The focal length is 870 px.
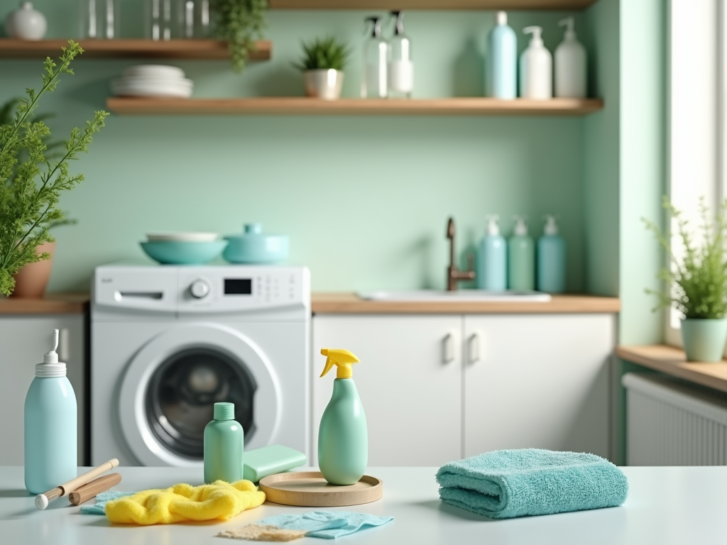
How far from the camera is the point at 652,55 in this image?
318 centimetres

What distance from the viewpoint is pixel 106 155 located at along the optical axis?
3502 millimetres

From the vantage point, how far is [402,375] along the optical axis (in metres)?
3.02

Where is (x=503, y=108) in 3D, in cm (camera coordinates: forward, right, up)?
(331, 53, 63)

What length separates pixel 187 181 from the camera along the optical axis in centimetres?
353

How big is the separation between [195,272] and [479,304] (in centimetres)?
98

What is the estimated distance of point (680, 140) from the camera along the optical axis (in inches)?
124

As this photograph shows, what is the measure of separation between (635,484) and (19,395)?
7.54 ft

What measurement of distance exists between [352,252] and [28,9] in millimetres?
1552

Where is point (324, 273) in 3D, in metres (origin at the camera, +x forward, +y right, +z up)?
(3.56, -0.16, 0.00)

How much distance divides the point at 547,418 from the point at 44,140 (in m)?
2.20

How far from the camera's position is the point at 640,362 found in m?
2.86

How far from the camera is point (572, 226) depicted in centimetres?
363

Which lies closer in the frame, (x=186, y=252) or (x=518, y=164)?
(x=186, y=252)

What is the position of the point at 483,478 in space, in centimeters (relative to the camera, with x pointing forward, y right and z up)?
(112, 15, -27)

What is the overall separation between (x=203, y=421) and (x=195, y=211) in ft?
3.11

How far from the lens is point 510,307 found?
9.89 feet

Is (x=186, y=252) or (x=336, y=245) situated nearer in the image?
(x=186, y=252)

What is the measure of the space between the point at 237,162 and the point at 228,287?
79 centimetres

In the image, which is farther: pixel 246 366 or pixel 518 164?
pixel 518 164

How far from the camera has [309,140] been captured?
3.54 metres
